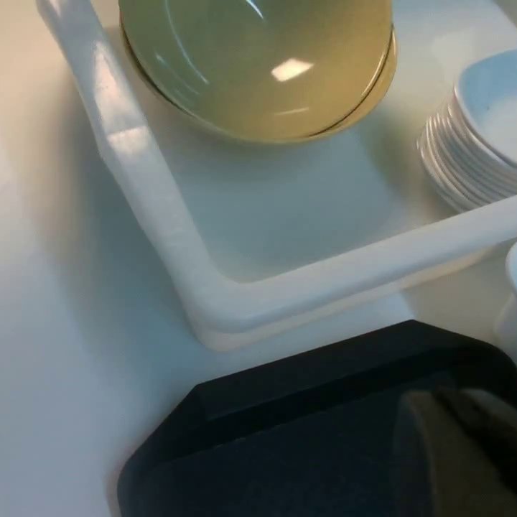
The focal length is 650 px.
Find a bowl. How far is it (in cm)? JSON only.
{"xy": [266, 65], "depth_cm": 58.0}
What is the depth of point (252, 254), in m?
0.52
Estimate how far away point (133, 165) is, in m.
0.37
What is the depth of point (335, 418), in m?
0.46
